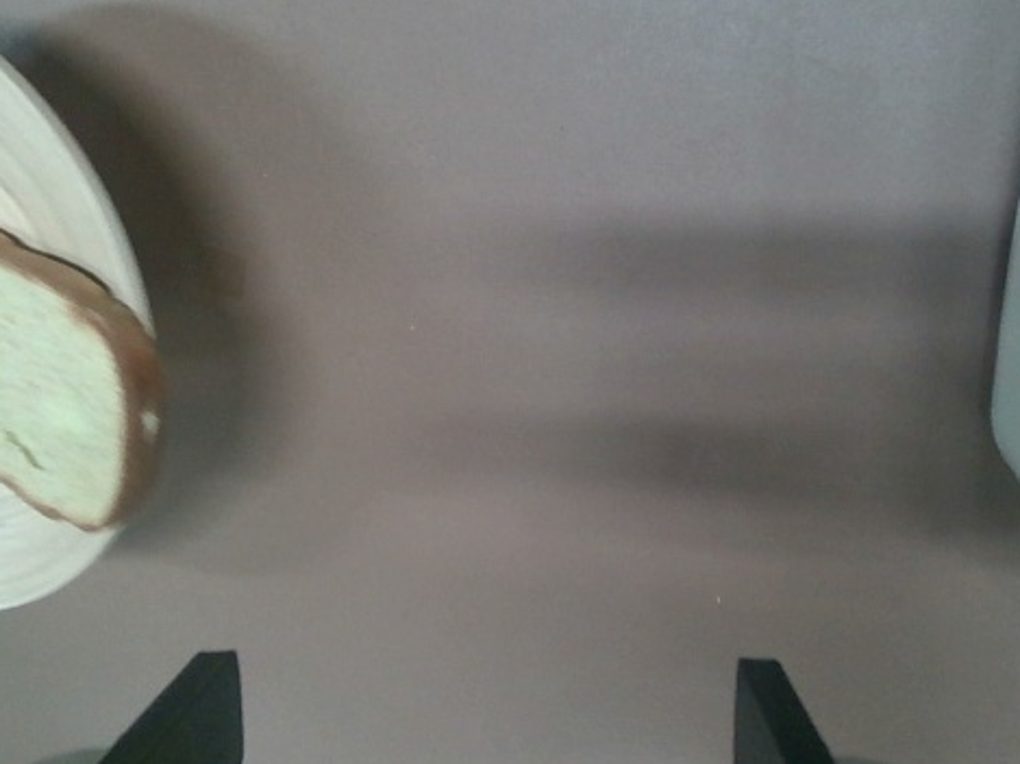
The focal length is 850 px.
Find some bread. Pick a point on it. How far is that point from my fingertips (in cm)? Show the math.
Where the fingertips would meet: pixel (496, 678), depth ≈ 16.4 cm
Bread: pixel (51, 379), depth ≈ 36.0 cm
Ahead = object depth - fingertip depth = 36.0 - 16.4 = 19.6 cm
Right of the fingertips ≈ -20.5 cm
Down from the fingertips ≈ -5.6 cm
Total distance = sqrt(ahead^2 + right^2 + down^2) = sqrt(19.6^2 + (-20.5)^2 + (-5.6)^2) = 28.9 cm
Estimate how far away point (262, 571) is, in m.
0.483
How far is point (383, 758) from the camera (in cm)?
50.3
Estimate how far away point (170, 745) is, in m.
0.122
